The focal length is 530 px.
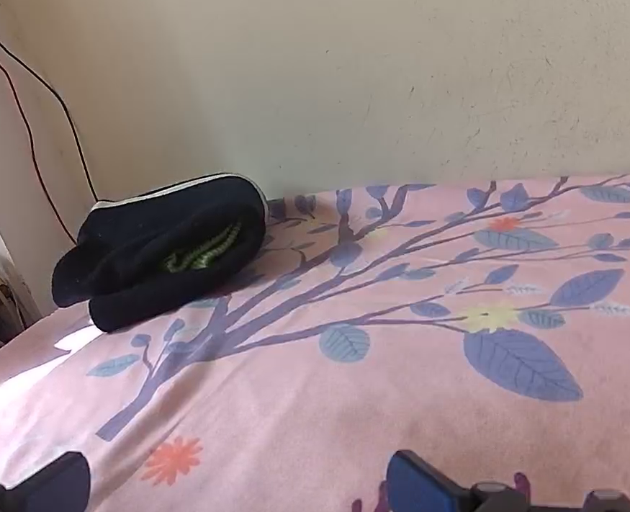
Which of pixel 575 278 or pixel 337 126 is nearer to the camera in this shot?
pixel 575 278

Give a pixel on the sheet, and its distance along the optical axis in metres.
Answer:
[464, 410], 0.206 metres

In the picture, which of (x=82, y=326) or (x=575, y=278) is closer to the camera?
(x=575, y=278)

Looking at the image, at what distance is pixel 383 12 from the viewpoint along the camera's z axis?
18.03 inches

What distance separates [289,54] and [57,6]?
1.157 ft

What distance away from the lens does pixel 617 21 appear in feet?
1.19

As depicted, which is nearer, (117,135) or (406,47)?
(406,47)

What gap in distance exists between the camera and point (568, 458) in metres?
0.16

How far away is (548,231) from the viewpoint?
1.154 ft

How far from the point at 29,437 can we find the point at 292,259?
25.5 centimetres

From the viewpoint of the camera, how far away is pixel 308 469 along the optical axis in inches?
7.88

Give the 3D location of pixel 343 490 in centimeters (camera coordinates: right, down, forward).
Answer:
(1.2, 8.6, 18.4)

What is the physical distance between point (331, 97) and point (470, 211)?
18.2 cm

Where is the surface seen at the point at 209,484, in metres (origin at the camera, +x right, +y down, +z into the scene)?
(-0.043, 0.096, 0.208)

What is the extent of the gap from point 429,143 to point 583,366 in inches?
12.94

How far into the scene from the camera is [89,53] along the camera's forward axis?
0.63m

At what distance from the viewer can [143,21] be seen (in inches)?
22.58

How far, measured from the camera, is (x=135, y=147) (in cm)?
66.7
